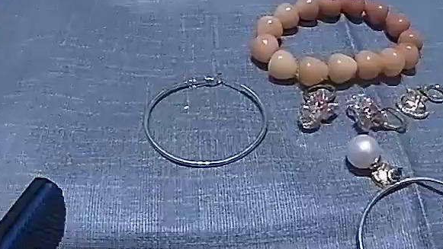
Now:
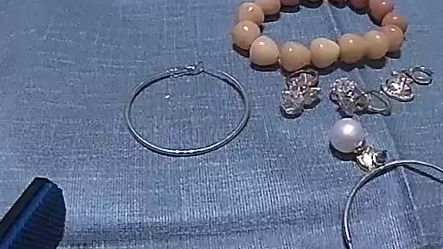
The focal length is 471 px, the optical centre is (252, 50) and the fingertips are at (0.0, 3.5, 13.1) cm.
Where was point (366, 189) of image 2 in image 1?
[380, 205]
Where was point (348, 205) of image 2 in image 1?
[363, 220]
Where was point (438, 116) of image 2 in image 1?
out of view
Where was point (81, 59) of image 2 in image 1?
[99, 65]
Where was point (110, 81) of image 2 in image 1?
[128, 89]
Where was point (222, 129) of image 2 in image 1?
[240, 142]
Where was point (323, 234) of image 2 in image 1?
[337, 247]
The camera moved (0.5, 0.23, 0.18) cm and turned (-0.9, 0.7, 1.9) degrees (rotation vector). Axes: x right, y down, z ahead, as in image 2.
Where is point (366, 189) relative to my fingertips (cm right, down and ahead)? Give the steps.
Same point in image 1: (380, 205)
Lens distortion: too large to triangulate
Depth ≈ 14.9 cm
Right of the camera ≈ 3.8 cm
Down from the camera ≈ 4.6 cm
Offset = (right, down, depth) - fingertips = (3.8, 4.6, 14.9) - (0.0, 3.5, 13.1) = (3.8, 1.1, 1.8) cm
Between the fingers? maybe
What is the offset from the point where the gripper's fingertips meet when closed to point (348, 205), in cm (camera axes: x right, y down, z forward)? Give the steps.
Same point in image 1: (363, 220)
Lens distortion: too large to triangulate
Depth ≈ 14.3 cm
Right of the camera ≈ 3.1 cm
Down from the camera ≈ 4.9 cm
Offset = (right, down, depth) - fingertips = (3.1, 4.9, 14.3) - (0.0, 3.5, 13.1) = (3.1, 1.4, 1.2) cm
Between the fingers? maybe
